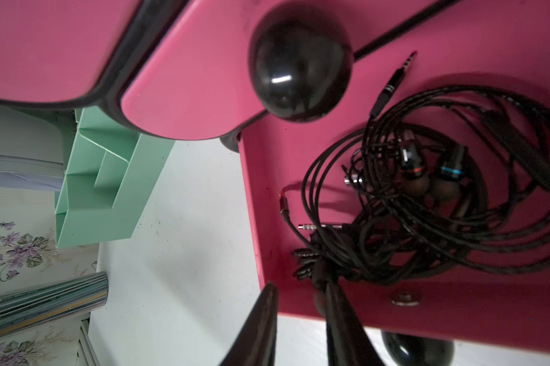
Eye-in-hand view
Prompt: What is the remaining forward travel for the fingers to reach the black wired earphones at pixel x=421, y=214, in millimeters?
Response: Estimated 20mm.

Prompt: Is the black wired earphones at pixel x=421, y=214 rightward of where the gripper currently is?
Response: Yes

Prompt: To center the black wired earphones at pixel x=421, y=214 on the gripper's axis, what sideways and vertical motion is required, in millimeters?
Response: It's 57mm right and 26mm up.

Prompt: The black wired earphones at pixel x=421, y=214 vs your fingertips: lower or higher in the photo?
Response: In the photo, the black wired earphones at pixel x=421, y=214 appears higher than the fingertips.

